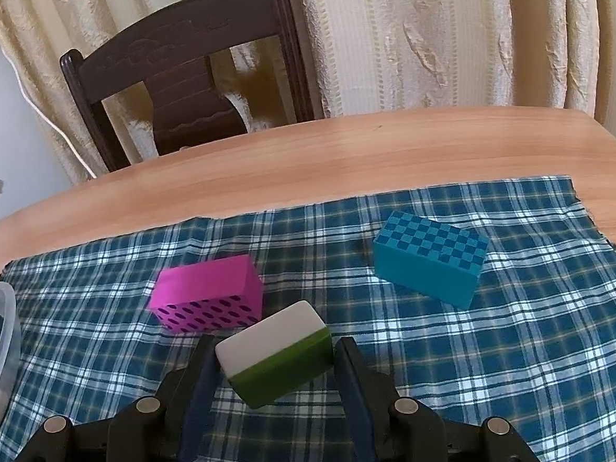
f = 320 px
bigger irl out of the white-and-green block at x=284, y=350 and the teal checkered block at x=432, y=258: the teal checkered block
Sliding the teal checkered block at x=432, y=258 over to the white-and-green block at x=284, y=350 would move it in the image in this vertical direction: down.
Measured along the camera's axes, the move that sends the magenta block at x=214, y=293 to where the white-and-green block at x=284, y=350 is comes to 1.4 inches to the right, 0.5 inches down and 2.4 inches back.
The magenta block at x=214, y=293 is placed, relative to the teal checkered block at x=432, y=258, to the left in this shot.
